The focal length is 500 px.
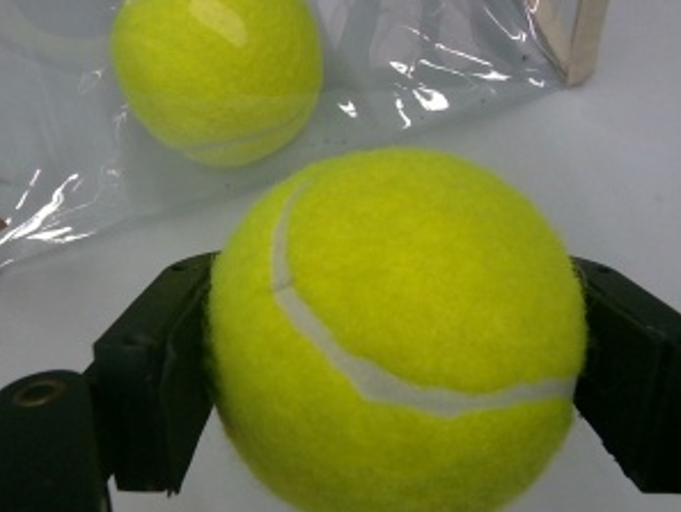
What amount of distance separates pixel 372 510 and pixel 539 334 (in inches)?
1.32

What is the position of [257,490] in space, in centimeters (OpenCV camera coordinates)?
(-2.7, 7.7, 16.4)

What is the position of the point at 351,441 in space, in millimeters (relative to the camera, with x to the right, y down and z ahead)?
(2, 24, 65)

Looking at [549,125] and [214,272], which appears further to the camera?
[549,125]

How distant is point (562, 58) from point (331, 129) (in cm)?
9.7

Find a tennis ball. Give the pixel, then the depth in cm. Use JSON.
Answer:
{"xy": [397, 336], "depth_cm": 6.6}

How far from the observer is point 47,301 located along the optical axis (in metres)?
0.18

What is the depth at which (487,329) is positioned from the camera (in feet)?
0.22

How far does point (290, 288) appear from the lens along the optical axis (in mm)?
71

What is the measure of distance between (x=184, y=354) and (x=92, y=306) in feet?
0.40

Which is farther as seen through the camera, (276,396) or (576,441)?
(576,441)

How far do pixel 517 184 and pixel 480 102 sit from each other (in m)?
0.04

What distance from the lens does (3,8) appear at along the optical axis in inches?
8.25

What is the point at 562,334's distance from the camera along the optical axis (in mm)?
74

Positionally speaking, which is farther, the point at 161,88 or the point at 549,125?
the point at 549,125

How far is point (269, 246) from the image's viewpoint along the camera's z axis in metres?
0.08

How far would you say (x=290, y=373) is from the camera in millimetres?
68

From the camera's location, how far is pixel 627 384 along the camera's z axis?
74mm
